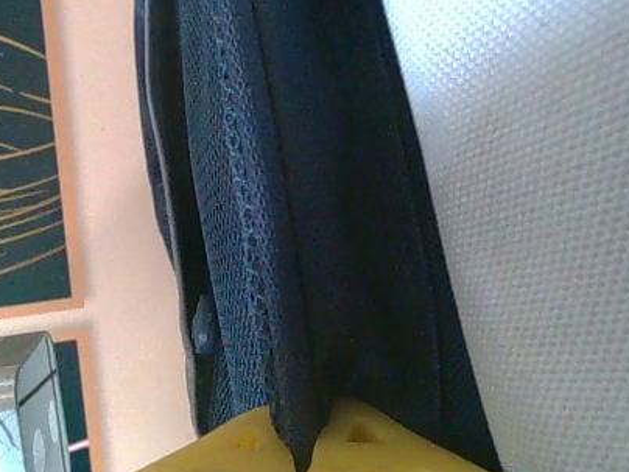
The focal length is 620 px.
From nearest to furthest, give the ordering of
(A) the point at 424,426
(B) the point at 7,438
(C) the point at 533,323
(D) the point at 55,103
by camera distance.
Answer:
1. (C) the point at 533,323
2. (A) the point at 424,426
3. (B) the point at 7,438
4. (D) the point at 55,103

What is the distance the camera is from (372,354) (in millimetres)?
87

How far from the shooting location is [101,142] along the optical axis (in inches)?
23.70

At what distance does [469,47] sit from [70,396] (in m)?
0.628

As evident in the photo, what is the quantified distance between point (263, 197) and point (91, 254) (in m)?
0.571

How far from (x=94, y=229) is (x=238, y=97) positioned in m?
0.564

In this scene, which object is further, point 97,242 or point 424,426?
point 97,242

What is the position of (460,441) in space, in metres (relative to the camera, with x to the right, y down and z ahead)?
(0.019, 0.027, 0.083)

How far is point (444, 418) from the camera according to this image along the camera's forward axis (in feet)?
0.279

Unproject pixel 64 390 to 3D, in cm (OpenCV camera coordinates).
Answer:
(-24.9, 15.3, 60.5)

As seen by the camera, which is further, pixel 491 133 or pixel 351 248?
pixel 351 248

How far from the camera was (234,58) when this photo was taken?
0.083 meters

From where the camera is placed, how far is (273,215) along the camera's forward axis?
0.078m

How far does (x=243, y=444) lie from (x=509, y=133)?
5.0 centimetres

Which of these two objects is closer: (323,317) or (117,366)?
(323,317)

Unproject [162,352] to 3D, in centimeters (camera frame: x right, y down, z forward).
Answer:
(-15.7, 12.0, 63.0)

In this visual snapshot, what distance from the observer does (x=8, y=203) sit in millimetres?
579

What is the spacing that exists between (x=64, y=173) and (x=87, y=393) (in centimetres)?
22.1

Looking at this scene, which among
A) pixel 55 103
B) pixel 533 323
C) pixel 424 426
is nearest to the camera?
pixel 533 323

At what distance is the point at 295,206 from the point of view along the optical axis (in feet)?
0.269

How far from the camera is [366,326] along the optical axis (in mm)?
87

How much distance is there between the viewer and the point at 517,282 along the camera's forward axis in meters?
0.064

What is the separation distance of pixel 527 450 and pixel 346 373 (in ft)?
0.087
